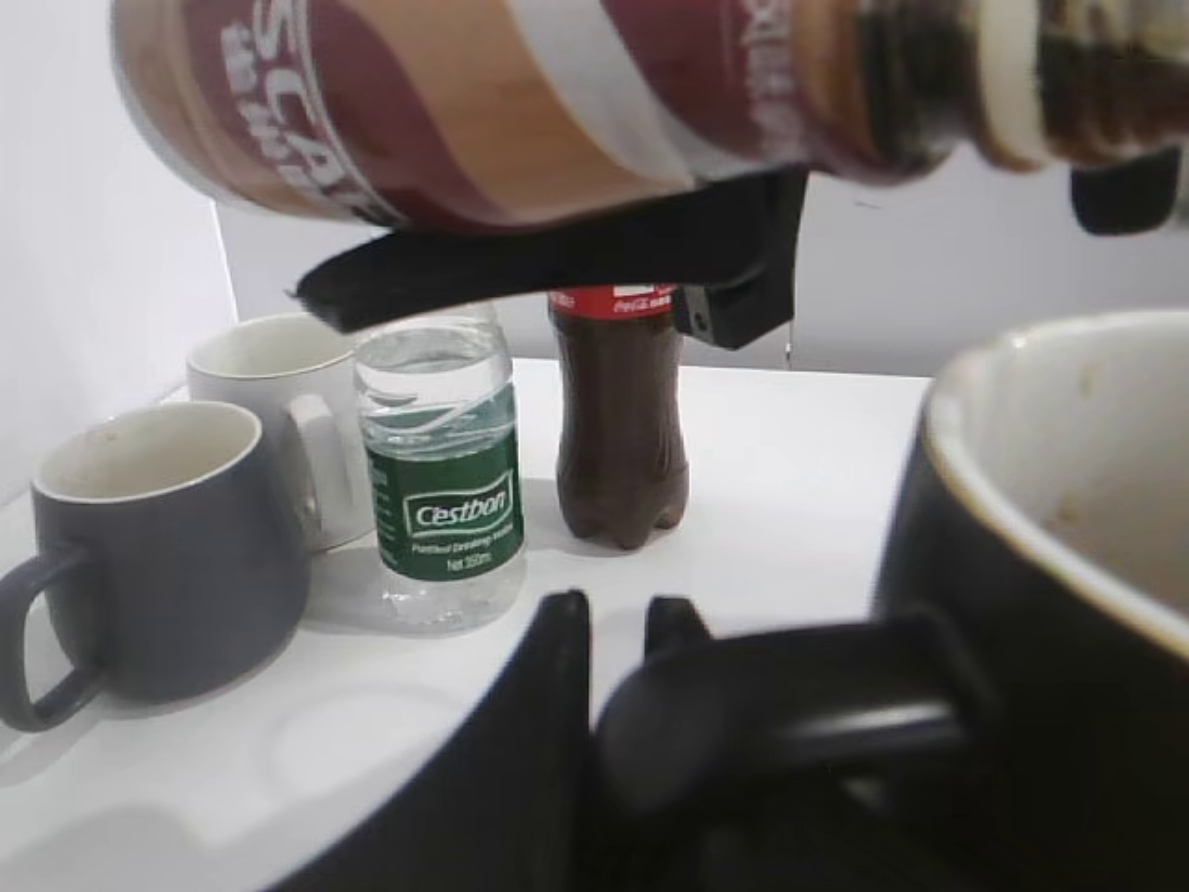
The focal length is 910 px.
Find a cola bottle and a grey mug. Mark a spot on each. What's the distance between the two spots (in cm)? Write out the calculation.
Cola bottle: pixel (619, 419), depth ≈ 39.6 cm
Grey mug: pixel (149, 558), depth ≈ 30.9 cm
Gap in the image plane ≈ 16.6 cm
Depth gap = 39.6 - 30.9 = 8.7 cm
Distance = √(gap in the image plane² + depth gap²) = √(16.6² + 8.7²) = 18.7 cm
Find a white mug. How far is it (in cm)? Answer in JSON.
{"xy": [279, 411], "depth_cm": 38.7}
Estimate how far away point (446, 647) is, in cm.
35.7
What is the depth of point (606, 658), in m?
0.350
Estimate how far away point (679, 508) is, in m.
0.427
